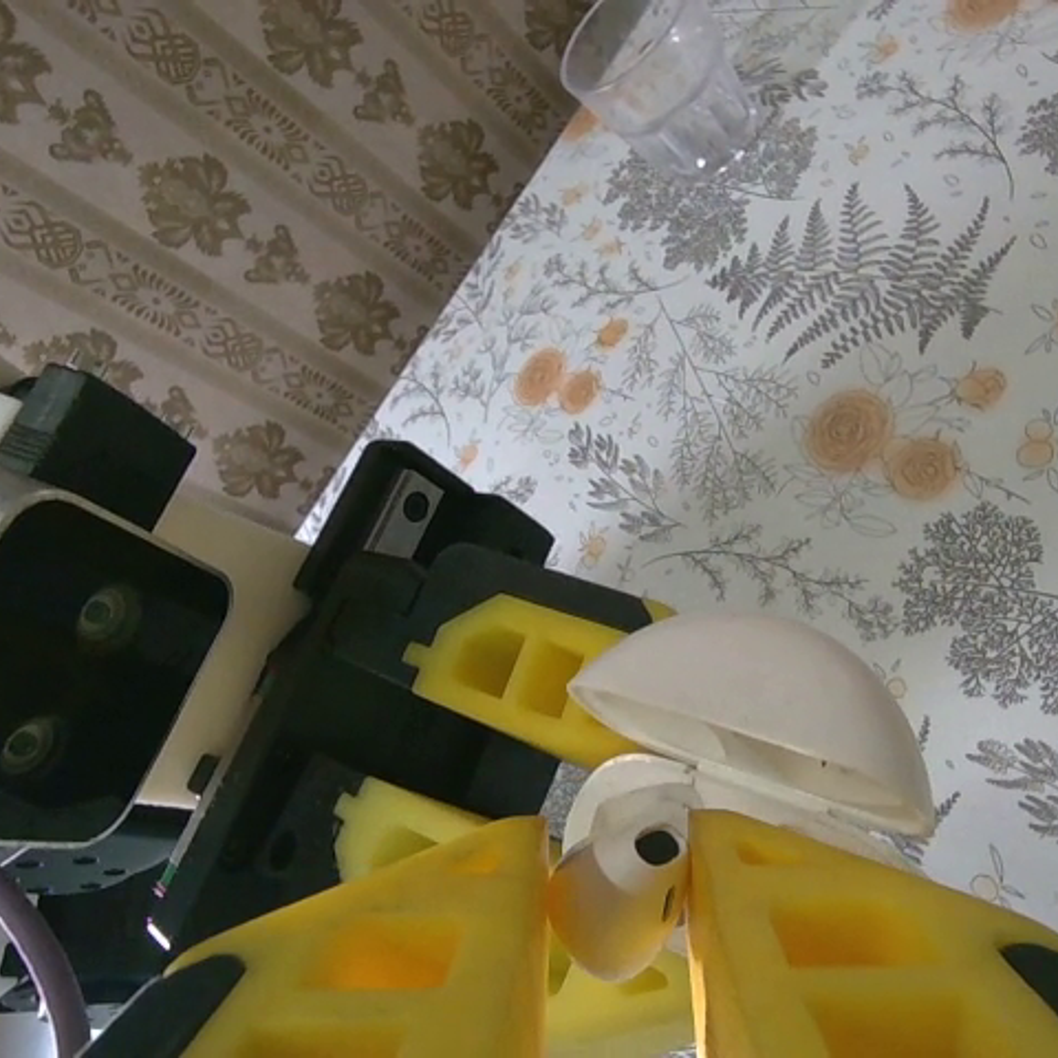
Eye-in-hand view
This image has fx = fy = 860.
Along the viewing direction, how far away is the lid near (757, 699) in inches? No need to be exact. Digits only.
4

